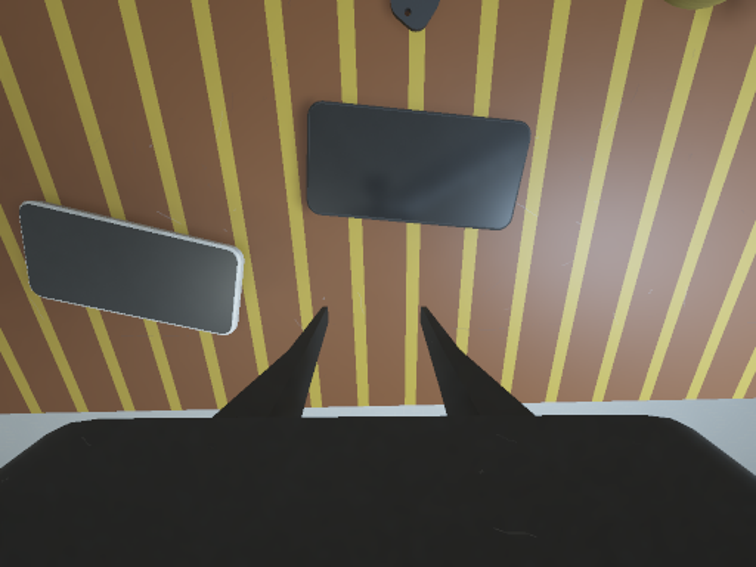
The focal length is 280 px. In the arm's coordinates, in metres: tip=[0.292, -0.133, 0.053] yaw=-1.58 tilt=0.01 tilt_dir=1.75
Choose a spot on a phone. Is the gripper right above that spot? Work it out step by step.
Phone: pixel (414, 166)
Where the gripper would land: (375, 268)
Gap right in the image ≈ 0.025 m
Gap up in the image ≈ 0.073 m
Image right, in the arm's axes = (cos(yaw), sin(yaw)) = (cos(-1.58), sin(-1.58)) = (-0.009, -1.000)
Image up, in the arm's axes = (-sin(yaw), cos(yaw)) = (1.000, -0.009)
Move = gap right × image right + gap up × image up = 0.025 × (-0.009, -1.000) + 0.073 × (1.000, -0.009) = (0.073, -0.026) m
New position = tip + move = (0.292, -0.133) + (0.073, -0.026) = (0.365, -0.159) m
Distance to move = √(0.073² + (-0.026)²) = 0.077 m
Lined up (within 0.02 m)? 0.077 ≥ 0.02, so no
